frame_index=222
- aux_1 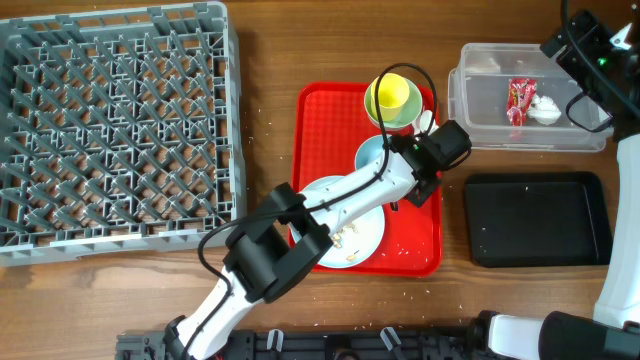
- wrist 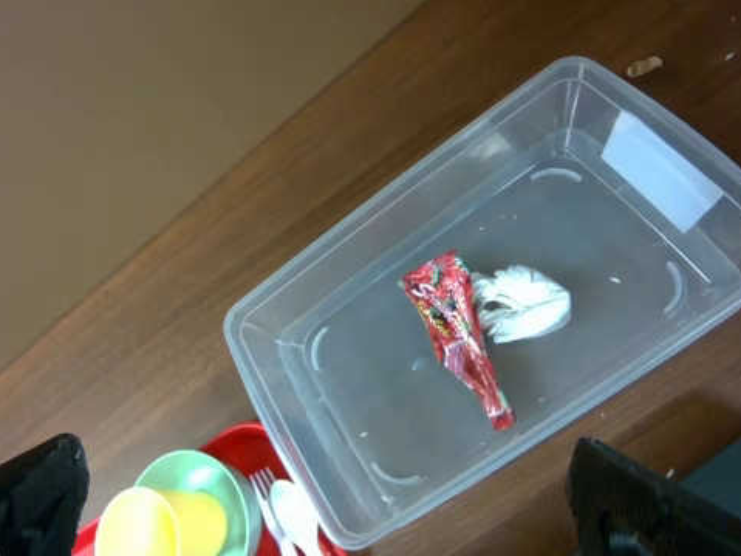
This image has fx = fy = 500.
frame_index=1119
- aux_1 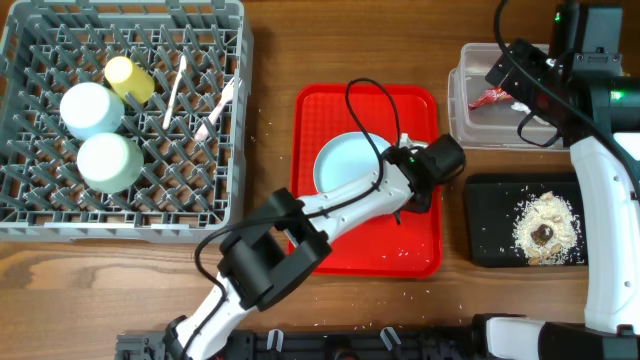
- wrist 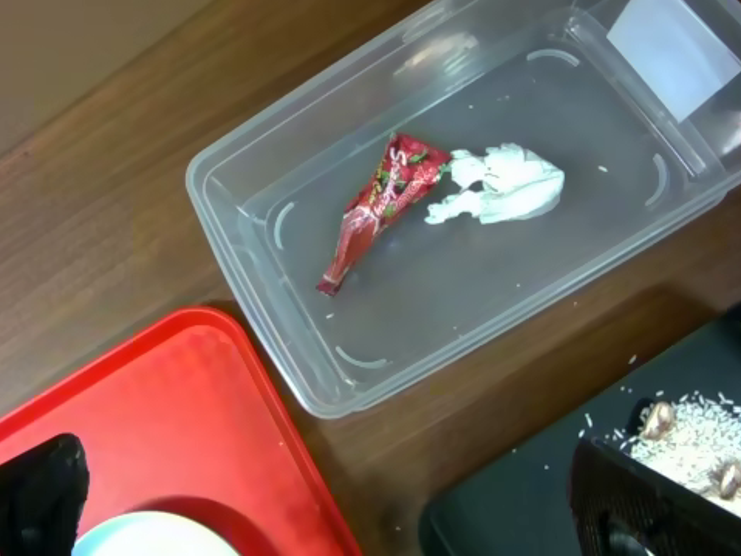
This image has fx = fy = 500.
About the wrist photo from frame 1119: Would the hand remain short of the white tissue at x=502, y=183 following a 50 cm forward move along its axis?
nope
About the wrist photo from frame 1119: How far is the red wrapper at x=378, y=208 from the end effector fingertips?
roughly 29.4 cm
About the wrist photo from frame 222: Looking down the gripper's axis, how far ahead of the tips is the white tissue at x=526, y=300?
roughly 25.8 cm
